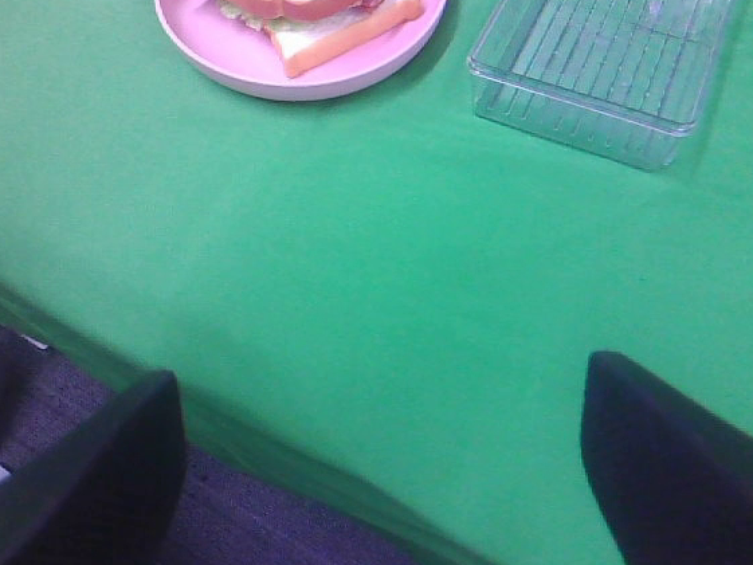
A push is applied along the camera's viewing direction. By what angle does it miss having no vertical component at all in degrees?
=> approximately 64 degrees
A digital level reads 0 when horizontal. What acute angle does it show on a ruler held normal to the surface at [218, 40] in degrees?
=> approximately 84 degrees
